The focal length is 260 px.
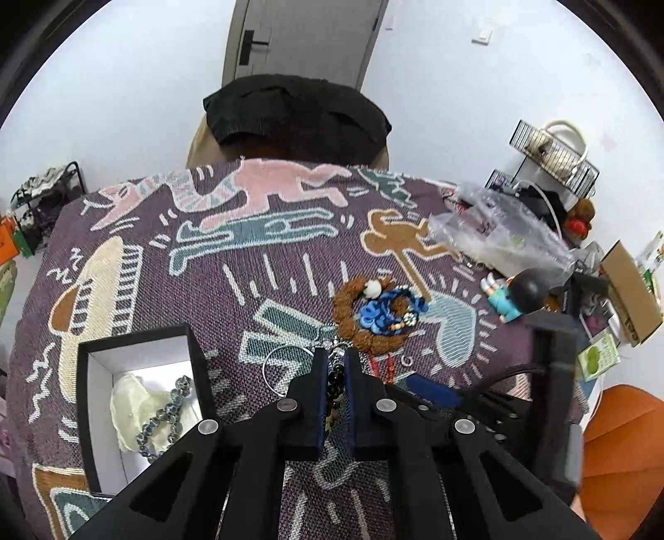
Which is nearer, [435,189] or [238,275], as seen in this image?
[238,275]

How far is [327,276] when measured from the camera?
295 mm

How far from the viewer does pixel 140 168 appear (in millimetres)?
1158

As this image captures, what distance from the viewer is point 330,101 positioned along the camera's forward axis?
20.44 inches

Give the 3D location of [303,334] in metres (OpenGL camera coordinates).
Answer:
(-0.029, -0.044, -0.241)

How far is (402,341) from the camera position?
0.243 meters

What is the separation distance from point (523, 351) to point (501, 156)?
2.535 feet

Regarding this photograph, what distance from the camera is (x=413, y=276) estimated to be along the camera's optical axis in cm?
32.9

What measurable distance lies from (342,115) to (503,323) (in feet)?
1.865

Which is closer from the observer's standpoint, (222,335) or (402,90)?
(222,335)

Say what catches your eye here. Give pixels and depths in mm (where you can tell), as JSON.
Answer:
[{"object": "patterned purple woven cloth", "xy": [248, 290], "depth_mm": 257}, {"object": "grey beaded bracelet", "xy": [167, 411]}, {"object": "open black box", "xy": [137, 353], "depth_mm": 154}, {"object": "dark beaded bracelet", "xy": [335, 384]}, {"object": "clear plastic bag", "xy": [493, 232]}, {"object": "chair", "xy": [299, 111], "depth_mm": 511}]

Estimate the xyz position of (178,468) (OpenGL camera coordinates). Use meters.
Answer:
(-0.043, -0.049, -0.047)

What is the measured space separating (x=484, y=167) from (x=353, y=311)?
88.9 centimetres

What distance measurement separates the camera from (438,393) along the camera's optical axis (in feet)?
0.654

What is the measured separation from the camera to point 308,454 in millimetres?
65

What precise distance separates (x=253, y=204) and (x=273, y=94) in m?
0.351

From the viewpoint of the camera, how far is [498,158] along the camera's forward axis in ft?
2.307

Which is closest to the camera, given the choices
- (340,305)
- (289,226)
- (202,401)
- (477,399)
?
(202,401)
